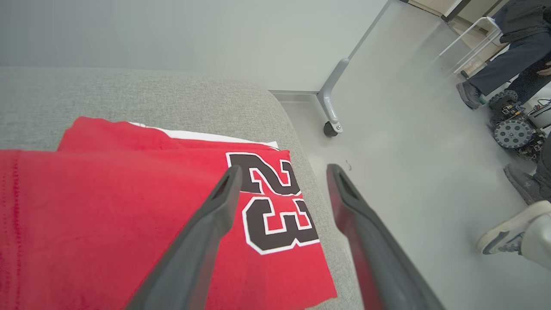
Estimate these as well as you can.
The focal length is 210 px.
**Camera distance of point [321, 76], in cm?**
Maybe 85.6 cm.

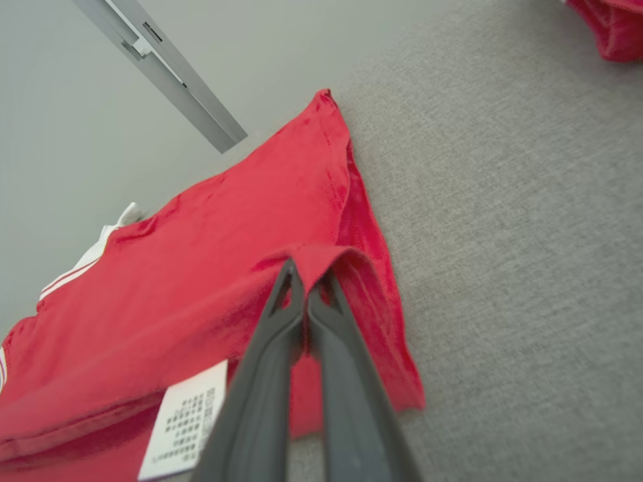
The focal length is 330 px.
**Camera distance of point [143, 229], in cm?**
Maybe 32.4 cm.

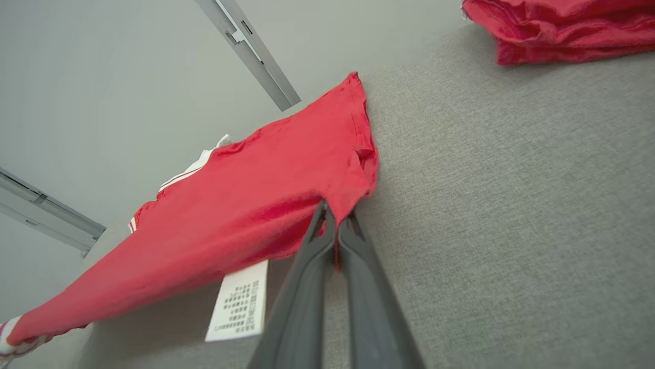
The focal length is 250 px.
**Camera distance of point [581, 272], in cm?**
Maybe 12.0 cm.

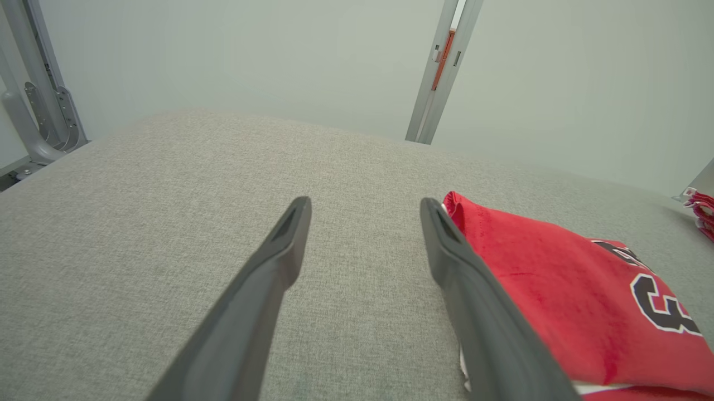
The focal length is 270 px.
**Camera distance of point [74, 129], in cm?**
Maybe 77.9 cm.

